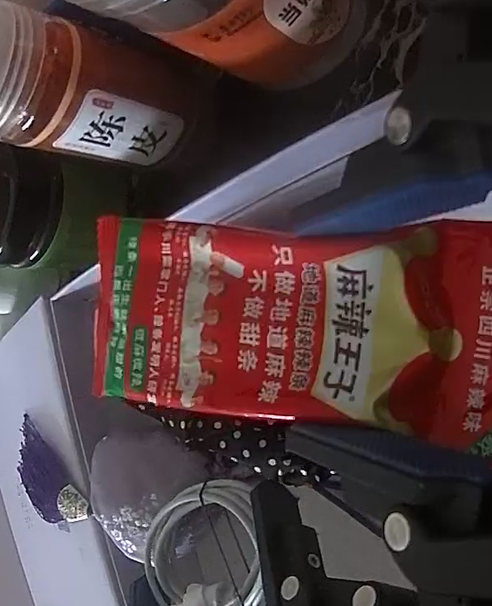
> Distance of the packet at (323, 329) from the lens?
around 12.1cm
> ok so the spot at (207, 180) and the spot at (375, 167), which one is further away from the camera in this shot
the spot at (207, 180)
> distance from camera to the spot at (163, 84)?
around 21.5cm
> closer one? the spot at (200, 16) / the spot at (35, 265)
the spot at (200, 16)
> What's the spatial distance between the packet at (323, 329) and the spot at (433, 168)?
around 5.3cm
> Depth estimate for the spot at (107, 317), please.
around 15.1cm
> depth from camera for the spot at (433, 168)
around 7.9cm
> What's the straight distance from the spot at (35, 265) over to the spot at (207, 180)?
around 10.4cm
